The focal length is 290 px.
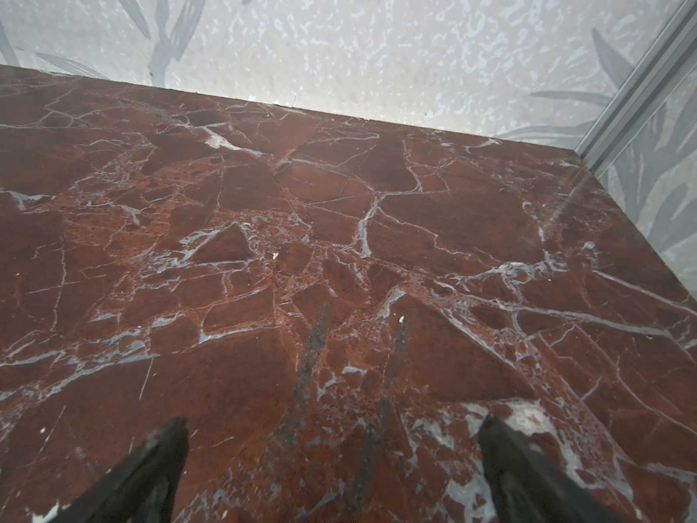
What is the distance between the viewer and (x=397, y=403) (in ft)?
0.55

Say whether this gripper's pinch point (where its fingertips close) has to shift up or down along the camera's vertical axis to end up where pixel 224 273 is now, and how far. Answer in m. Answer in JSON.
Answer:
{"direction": "up", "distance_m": 0.043}

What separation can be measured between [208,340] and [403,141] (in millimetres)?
302

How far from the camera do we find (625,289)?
25.5cm

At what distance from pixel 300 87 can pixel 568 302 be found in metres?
0.38

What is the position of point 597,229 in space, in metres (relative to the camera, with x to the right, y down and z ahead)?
(0.241, -0.029, 0.303)

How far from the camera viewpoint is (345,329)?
0.632 feet

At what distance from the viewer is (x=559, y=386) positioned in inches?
7.52

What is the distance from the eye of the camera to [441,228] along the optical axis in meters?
0.27

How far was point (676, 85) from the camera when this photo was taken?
13.67 inches

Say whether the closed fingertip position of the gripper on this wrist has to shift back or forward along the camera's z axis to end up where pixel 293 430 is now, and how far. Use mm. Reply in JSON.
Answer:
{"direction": "forward", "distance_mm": 58}

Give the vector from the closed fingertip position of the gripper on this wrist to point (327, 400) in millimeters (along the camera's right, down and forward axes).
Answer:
(-5, 22, 70)

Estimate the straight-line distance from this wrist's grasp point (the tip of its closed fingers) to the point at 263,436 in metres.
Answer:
0.07

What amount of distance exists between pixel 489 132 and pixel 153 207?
0.43 metres

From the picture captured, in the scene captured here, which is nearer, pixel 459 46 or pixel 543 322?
pixel 543 322

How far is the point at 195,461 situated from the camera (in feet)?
0.45

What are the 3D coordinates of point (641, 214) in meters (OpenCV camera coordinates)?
(0.347, -0.053, 0.374)

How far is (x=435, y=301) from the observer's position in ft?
0.72

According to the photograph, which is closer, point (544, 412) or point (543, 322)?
point (544, 412)

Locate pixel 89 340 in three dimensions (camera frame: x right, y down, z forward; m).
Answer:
(-0.152, 0.043, 0.162)

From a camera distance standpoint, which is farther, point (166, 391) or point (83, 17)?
point (83, 17)

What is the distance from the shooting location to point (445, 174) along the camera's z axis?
0.33 meters

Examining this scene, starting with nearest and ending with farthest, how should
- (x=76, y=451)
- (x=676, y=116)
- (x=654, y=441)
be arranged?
1. (x=76, y=451)
2. (x=654, y=441)
3. (x=676, y=116)

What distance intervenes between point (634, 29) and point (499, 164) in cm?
19.4

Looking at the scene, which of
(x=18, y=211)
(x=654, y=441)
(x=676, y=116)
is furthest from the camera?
(x=676, y=116)

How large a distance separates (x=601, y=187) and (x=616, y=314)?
185 mm

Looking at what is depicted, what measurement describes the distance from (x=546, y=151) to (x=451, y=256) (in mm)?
254
